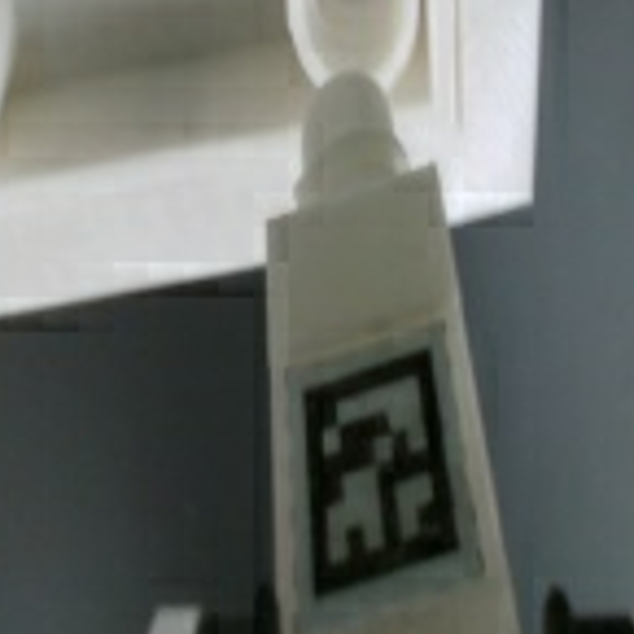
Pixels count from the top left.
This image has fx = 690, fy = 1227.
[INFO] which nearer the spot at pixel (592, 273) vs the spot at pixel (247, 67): spot at pixel (247, 67)
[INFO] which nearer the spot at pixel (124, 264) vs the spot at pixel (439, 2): spot at pixel (439, 2)
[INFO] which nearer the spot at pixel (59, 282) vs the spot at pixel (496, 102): spot at pixel (496, 102)
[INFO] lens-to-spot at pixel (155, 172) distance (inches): 7.9
